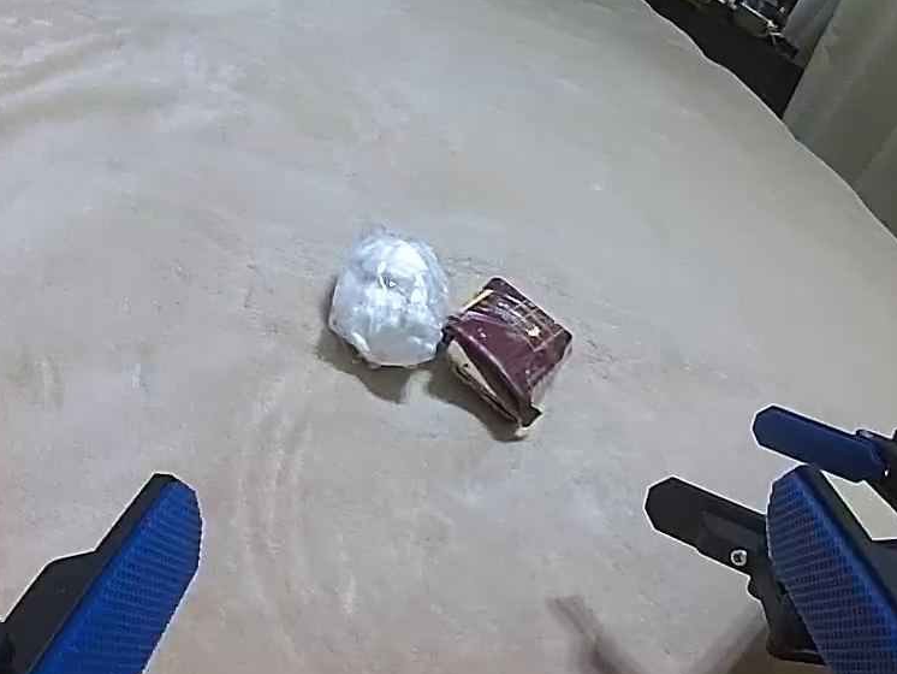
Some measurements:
the dark red wrapper packet at <506, 352> vs the beige bed at <7, 225> closest: the beige bed
the crumpled white plastic wad at <388, 300> distance to camera: 0.298m
the dark red wrapper packet at <506, 352> width, estimated: 0.050m
